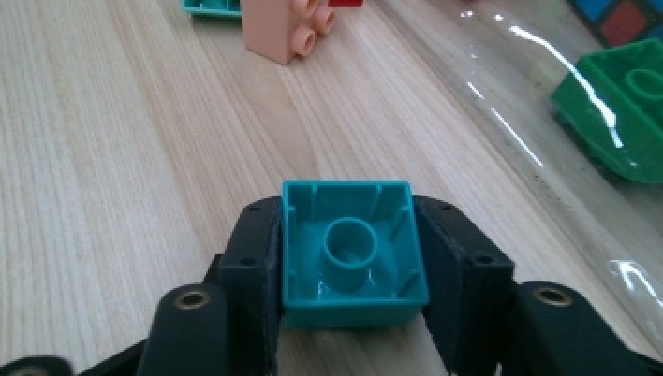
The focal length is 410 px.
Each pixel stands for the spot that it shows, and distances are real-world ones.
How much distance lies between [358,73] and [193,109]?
62 mm

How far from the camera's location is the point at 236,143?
0.437 ft

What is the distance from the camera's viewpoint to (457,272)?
7.3 centimetres

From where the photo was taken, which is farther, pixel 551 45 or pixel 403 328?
pixel 551 45

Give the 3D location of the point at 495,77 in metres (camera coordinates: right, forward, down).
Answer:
(0.063, 0.162, -0.043)

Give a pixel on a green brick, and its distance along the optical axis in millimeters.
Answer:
(643, 116), 125 millimeters

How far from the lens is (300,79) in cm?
15.2

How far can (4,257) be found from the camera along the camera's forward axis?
10.5cm

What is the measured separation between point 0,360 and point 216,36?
0.414 ft

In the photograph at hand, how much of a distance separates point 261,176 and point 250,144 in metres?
0.01

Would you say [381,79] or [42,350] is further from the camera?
[381,79]

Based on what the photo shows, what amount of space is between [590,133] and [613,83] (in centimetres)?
1.7

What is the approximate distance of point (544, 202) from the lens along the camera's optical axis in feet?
0.44

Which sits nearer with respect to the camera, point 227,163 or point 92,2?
point 227,163

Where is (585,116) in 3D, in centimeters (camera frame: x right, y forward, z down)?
(8.4, 14.0, -2.4)

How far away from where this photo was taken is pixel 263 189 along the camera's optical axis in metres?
0.12

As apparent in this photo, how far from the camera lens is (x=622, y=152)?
0.13 m

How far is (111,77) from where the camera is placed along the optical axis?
0.14 meters
